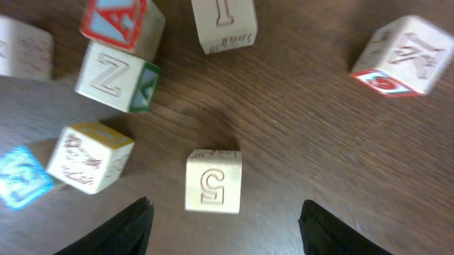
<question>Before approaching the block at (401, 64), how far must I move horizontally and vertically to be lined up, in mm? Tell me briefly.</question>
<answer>Jog 90 millimetres to the right and 52 millimetres up.</answer>
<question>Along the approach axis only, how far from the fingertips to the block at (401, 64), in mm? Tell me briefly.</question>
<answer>About 48 millimetres.</answer>
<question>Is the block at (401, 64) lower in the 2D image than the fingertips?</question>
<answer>No.</answer>
